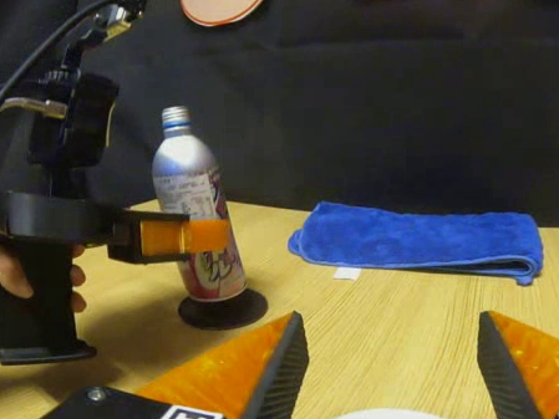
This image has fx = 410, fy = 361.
Of the spot at pixel (384, 228) and the spot at pixel (125, 179), the camera is closer to the spot at pixel (384, 228).
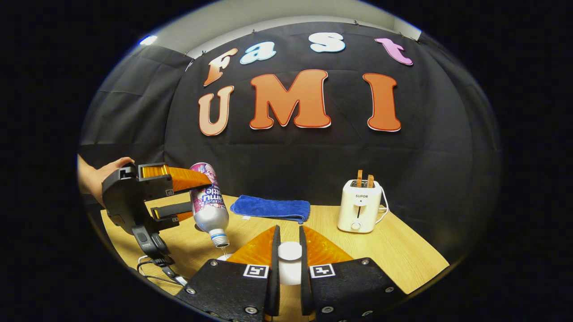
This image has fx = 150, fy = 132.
Of the spot at pixel (210, 75) and the white toaster at (359, 205), the camera is closer to the white toaster at (359, 205).
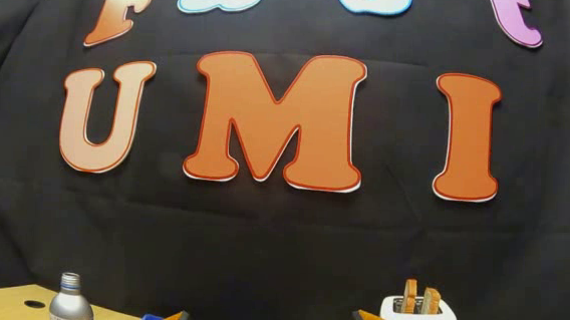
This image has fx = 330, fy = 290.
Of the spot at pixel (402, 93) and the spot at pixel (114, 62), the camera is closer to the spot at pixel (402, 93).
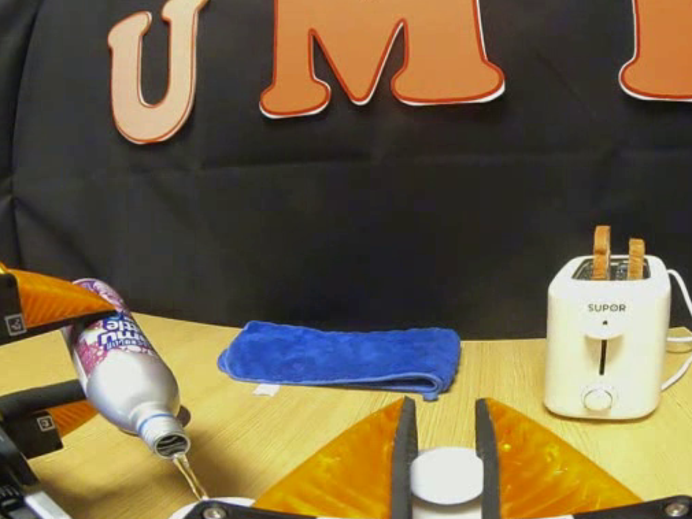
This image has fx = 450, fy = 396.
Of the cream toaster at (604, 344) and the folded blue cloth at (340, 359), the camera is closer to the cream toaster.
